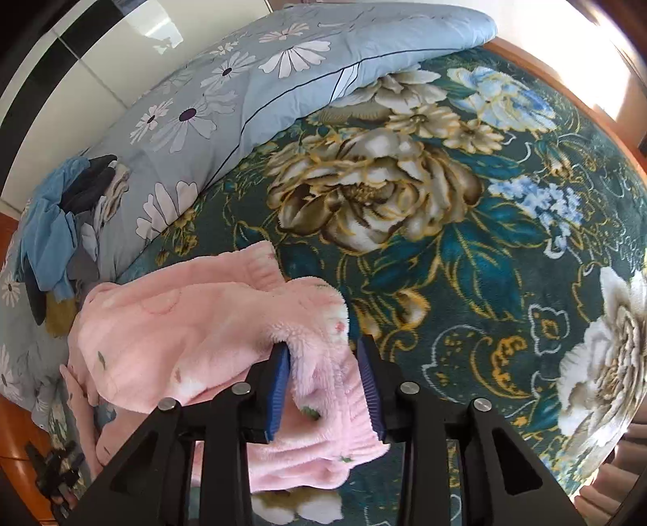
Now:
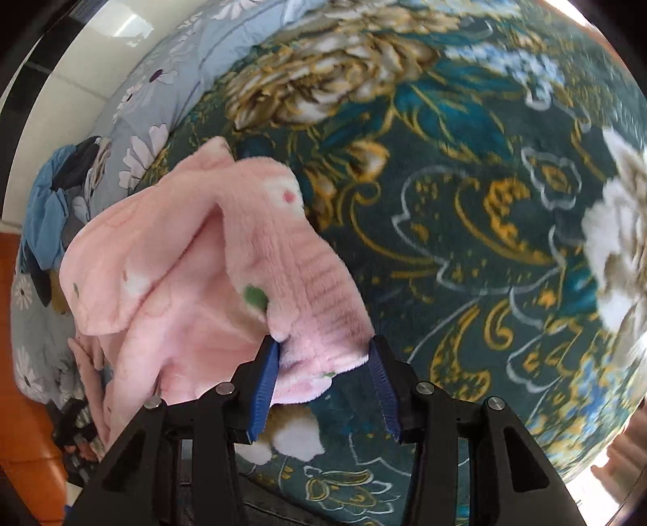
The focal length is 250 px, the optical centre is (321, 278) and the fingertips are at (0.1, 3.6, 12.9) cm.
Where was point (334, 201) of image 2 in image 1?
[378, 343]
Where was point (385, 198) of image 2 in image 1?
[420, 347]
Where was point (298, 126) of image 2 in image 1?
[348, 250]
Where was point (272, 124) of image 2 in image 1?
[321, 238]
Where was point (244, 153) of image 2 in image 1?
[290, 264]
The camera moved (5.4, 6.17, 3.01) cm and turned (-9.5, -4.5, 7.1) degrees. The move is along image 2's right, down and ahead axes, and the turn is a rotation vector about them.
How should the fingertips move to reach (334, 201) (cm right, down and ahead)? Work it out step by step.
Same point in image 1: (378, 343)
Lens distortion: small
Corrected for the turn = (378, 343) rotated by (9.5, 4.5, -7.1) degrees = (402, 293)
Shift in y = 293 − 201 = 92 px
Pixels from centre = 293 − 278 = 15 px
Depth = (focal length × move down − pixels from centre × move ahead) ÷ shift = (250 × 6.17 − 15 × 3.01) ÷ 92 = (1542.5 − 45.15) ÷ 92 = 1497.35 ÷ 92 = 16.3 cm
Right of the camera = (x − centre x) × depth ÷ focal length = (334 − 321) × 16.3 ÷ 250 = 0.8 cm
Down from the camera = (y − centre y) × depth ÷ focal length = (201 − 278) × 16.3 ÷ 250 = -5.0 cm
From the fingertips = (right, down, depth) − fingertips = (0.8, -5.0, 16.3) − (0.1, 3.6, 12.9) = (0.7, -8.6, 3.4) cm
Between the fingers? no
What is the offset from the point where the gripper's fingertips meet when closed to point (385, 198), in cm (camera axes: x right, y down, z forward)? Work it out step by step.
Same point in image 1: (420, 347)
Lens distortion: too large to triangulate
Estimated depth ≈ 14.1 cm
Right of the camera ≈ 3.9 cm
Down from the camera ≈ -4.8 cm
From the fingertips = (right, down, depth) − fingertips = (3.9, -4.8, 14.1) − (0.1, 3.6, 12.9) = (3.8, -8.4, 1.2) cm
Between the fingers? no
